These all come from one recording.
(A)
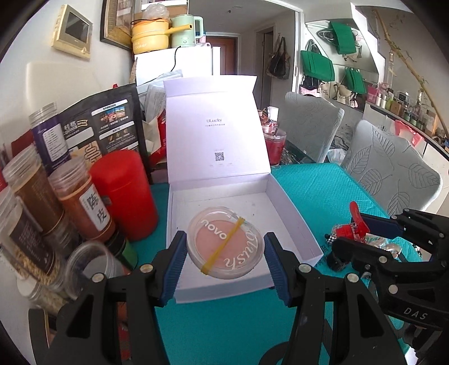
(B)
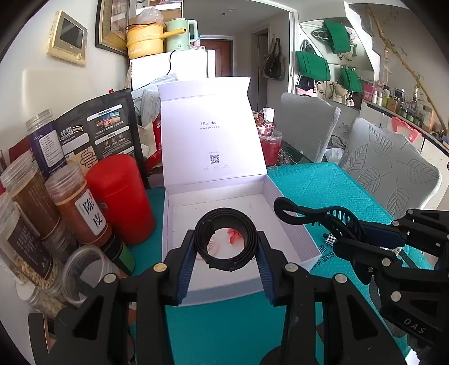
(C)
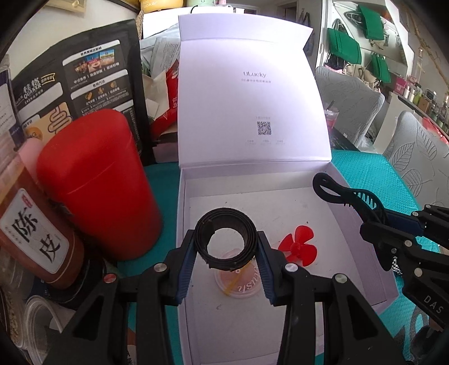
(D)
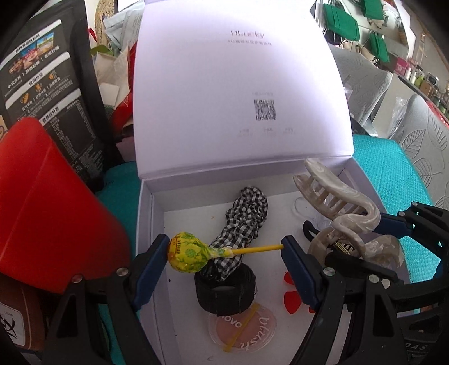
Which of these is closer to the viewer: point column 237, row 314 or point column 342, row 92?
point column 237, row 314
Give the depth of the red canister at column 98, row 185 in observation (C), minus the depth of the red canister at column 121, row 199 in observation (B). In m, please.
-0.129 m
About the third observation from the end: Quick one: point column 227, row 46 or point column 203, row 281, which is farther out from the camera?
point column 227, row 46
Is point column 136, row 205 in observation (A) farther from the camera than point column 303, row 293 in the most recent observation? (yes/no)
yes
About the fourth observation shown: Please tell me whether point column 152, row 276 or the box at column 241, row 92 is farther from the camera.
the box at column 241, row 92
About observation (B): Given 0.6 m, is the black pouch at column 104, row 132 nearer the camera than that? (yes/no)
yes
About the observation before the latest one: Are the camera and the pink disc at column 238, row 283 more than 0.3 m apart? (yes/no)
no
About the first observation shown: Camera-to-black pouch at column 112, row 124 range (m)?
0.288 m
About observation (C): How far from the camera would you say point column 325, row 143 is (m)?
0.222 m
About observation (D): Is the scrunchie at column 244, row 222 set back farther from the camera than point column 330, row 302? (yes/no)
yes
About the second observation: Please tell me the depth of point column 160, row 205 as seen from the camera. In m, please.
0.381 m
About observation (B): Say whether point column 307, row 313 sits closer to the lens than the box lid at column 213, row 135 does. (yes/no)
yes
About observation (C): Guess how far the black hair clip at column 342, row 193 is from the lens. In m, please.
0.107 m
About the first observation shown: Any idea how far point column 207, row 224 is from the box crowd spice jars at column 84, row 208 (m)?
0.170 m
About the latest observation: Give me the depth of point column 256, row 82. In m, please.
0.128 m
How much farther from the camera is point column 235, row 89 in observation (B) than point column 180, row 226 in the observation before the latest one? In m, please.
0.223 m
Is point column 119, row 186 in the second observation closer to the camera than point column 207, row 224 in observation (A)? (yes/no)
no
